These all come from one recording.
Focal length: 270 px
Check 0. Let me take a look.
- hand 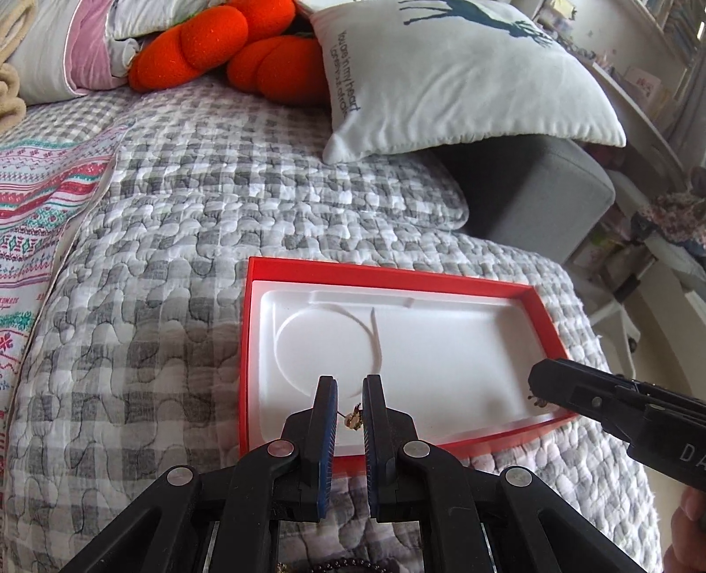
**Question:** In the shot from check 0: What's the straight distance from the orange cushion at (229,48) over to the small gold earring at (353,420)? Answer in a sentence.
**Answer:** The direct distance between the orange cushion at (229,48) and the small gold earring at (353,420) works out to 596 millimeters.

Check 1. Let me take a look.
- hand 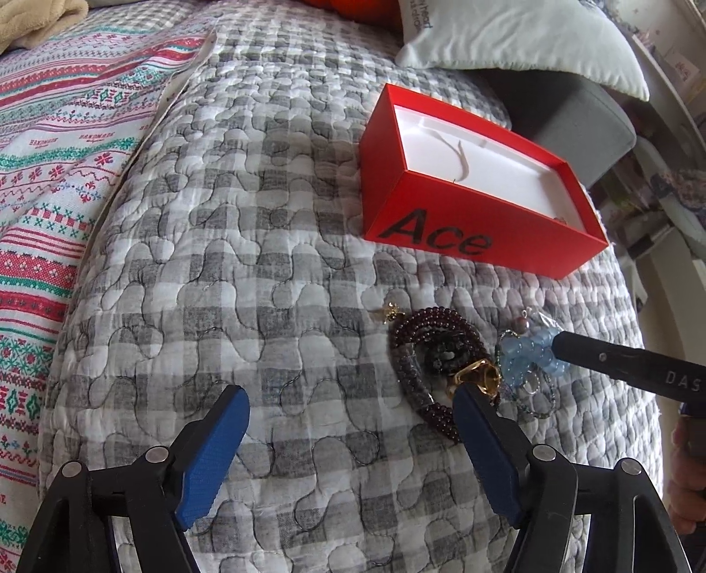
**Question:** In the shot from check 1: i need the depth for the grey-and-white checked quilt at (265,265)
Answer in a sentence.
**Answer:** The range from the camera to the grey-and-white checked quilt at (265,265) is 160 millimeters.

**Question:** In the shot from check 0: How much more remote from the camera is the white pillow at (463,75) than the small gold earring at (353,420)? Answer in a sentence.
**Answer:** Along the optical axis, the white pillow at (463,75) lies beyond the small gold earring at (353,420) by 164 millimeters.

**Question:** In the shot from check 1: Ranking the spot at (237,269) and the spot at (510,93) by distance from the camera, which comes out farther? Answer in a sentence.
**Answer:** In terms of distance to the camera, between the spot at (237,269) and the spot at (510,93) the larger belongs to the spot at (510,93).

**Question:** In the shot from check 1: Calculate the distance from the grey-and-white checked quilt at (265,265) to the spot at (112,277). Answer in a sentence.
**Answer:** The spot at (112,277) lies at a distance from the grey-and-white checked quilt at (265,265) of about 85 millimeters.

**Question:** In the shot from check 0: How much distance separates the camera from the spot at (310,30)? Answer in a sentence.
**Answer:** The distance from the camera to the spot at (310,30) is 480 millimeters.

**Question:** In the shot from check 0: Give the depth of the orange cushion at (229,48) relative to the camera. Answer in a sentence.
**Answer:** Looking through the camera, the orange cushion at (229,48) is about 410 millimeters away.

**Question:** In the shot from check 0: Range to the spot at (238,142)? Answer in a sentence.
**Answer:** The camera sees the spot at (238,142) at a depth of 348 millimeters.

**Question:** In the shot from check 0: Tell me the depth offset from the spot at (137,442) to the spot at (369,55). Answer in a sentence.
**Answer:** The spot at (369,55) sits deeper in the scene than the spot at (137,442), by 185 millimeters.

